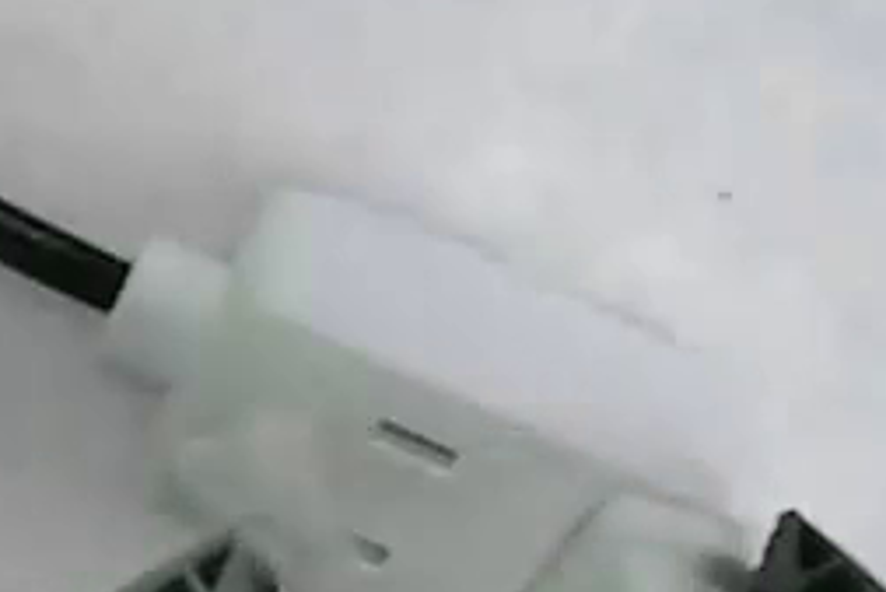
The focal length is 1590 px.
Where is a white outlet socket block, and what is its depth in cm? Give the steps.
Pixel: (481, 404)
Edges: (124, 291), (588, 513)
Apparent size = sqrt((588 - 124)**2 + (513 - 291)**2) = 514 px
Real size ~ 4.5 cm
Depth = focal length * real size / apparent size = 1590 * 4.5 / 514 = 13.9 cm
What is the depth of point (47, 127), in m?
0.127
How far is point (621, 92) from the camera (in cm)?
12.3
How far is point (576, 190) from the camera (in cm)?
12.8
